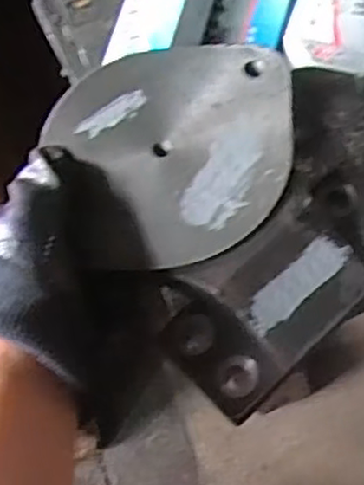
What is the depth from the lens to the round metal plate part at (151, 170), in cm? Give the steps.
Edge pixels: (39, 146), (293, 146)
Real size across the view ≈ 13.4 cm
Size in pixels = 293 - 39 = 254 px
Focal length ≈ 700 px
Distance = focal length × real size / size in pixels = 700 × 13.4 / 254 = 36.9 cm
